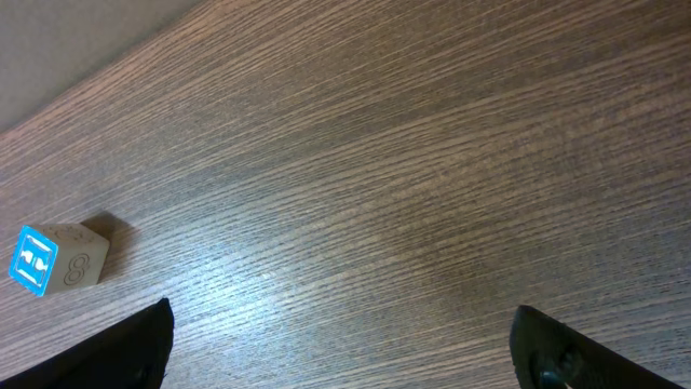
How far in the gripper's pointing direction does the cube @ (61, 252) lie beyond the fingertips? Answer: around 0.079 metres
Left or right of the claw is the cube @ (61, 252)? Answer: left
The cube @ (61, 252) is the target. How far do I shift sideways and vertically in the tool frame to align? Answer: left 0.147 metres; down 0.032 metres
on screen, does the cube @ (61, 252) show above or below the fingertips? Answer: above
